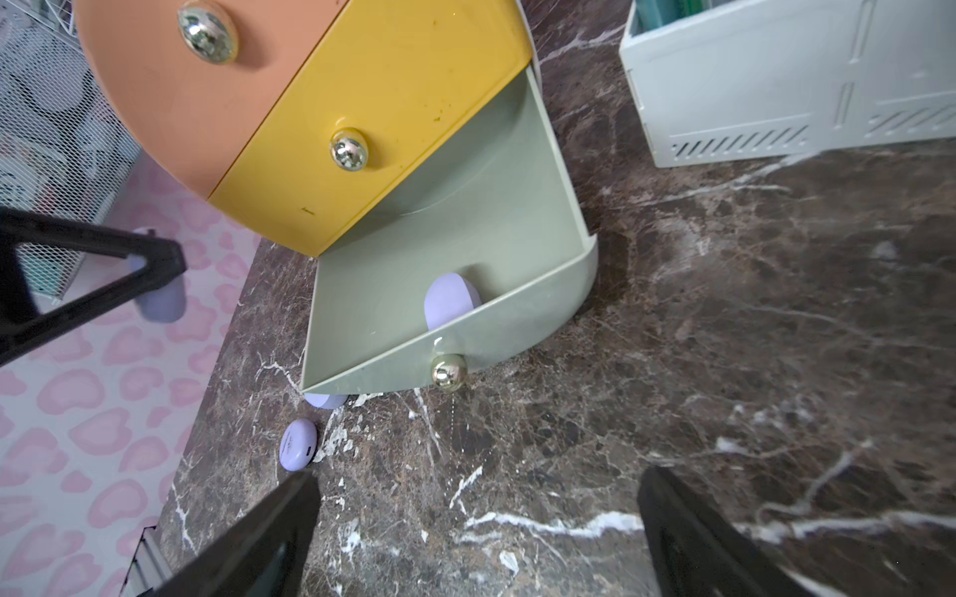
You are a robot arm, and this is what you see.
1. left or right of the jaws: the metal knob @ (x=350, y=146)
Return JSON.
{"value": "left"}
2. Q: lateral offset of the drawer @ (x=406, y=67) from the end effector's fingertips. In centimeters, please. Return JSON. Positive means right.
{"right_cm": -3.8}
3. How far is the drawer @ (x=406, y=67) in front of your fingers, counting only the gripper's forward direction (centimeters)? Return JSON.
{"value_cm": 15.2}
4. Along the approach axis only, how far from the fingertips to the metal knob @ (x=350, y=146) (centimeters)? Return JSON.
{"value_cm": 15.1}
